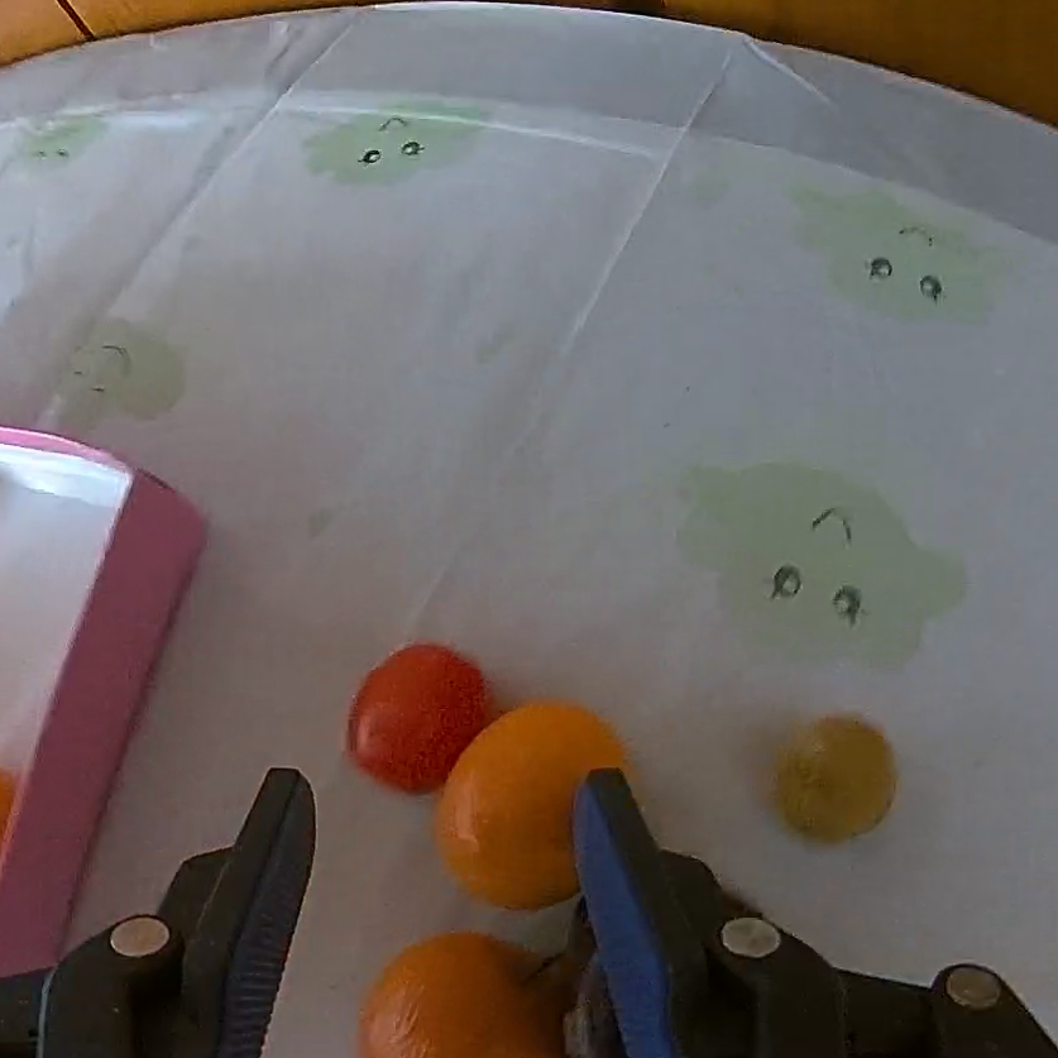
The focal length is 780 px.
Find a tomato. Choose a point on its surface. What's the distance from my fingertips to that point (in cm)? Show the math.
Where the fingertips would meet: at (450, 795), depth ≈ 12.9 cm
Tomato: at (420, 717), depth ≈ 14.7 cm
Forward = object depth − fingertip depth = 14.7 − 12.9 = 1.8 cm
Right of the fingertips ≈ -0.6 cm
Down from the fingertips ≈ -1.1 cm
Total distance = √(forward² + right² + down²) = √(1.8² + (-0.6)² + (-1.1)²) = 2.2 cm
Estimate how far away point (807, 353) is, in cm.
16.9
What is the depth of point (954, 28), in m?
0.173
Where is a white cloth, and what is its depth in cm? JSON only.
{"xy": [965, 483], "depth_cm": 14.8}
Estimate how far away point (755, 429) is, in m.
0.167
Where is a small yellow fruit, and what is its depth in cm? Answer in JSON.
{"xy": [834, 776], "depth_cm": 12.4}
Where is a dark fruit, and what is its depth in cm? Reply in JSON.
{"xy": [585, 1027], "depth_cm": 10.6}
